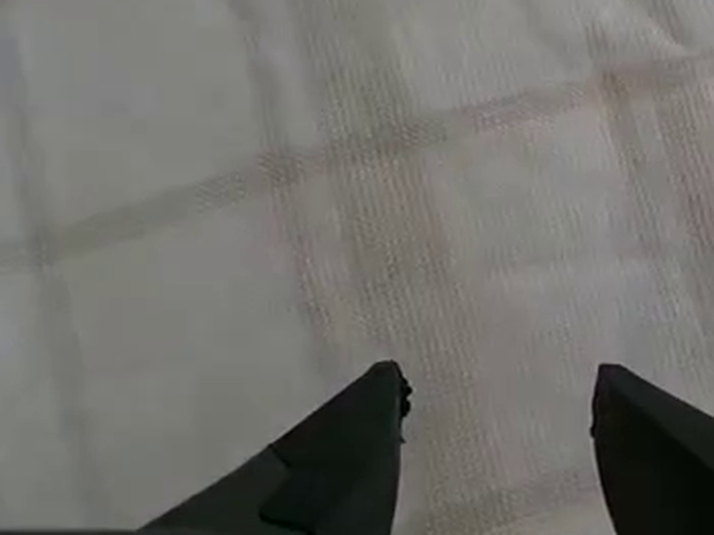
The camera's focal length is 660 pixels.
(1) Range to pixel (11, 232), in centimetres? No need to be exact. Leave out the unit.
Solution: 14
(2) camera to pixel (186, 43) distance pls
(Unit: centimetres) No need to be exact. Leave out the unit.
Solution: 14
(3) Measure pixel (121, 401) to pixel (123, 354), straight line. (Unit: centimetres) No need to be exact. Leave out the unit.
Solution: 1
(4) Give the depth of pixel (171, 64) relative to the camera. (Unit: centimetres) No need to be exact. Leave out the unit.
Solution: 14
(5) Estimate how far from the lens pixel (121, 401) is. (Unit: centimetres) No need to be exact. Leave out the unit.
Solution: 13
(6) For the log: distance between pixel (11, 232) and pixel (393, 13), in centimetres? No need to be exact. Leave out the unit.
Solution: 9
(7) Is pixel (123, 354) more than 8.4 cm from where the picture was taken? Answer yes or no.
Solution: yes
